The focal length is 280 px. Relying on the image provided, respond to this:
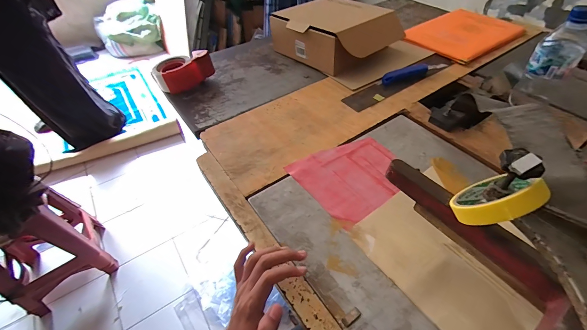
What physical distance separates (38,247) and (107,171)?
598 millimetres

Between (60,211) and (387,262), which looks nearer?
(387,262)

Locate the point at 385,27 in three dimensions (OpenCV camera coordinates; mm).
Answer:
(256, -380, 769)

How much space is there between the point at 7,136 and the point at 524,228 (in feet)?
4.438

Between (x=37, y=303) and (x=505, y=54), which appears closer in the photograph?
(x=505, y=54)

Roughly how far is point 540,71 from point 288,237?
0.541 m

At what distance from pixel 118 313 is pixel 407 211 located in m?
1.352

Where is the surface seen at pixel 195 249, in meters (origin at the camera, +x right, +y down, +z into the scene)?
(-0.490, 0.424, 1.387)

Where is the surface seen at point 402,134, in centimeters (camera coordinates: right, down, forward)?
(23.2, -6.5, 59.1)

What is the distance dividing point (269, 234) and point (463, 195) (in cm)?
27.9

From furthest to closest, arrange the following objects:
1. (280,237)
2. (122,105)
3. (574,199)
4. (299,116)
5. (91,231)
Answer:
1. (122,105)
2. (91,231)
3. (299,116)
4. (280,237)
5. (574,199)

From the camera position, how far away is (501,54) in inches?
32.43

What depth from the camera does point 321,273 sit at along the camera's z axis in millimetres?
392

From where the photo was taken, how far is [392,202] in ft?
1.540

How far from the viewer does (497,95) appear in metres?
0.643

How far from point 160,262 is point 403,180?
1.352 metres

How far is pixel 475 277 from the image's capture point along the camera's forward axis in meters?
0.375

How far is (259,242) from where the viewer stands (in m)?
0.433

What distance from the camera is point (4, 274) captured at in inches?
40.76

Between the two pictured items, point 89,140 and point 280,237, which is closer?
point 280,237

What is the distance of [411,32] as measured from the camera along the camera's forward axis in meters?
0.848

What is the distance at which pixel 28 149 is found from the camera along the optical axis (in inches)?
35.57

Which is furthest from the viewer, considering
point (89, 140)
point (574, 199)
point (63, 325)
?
point (89, 140)
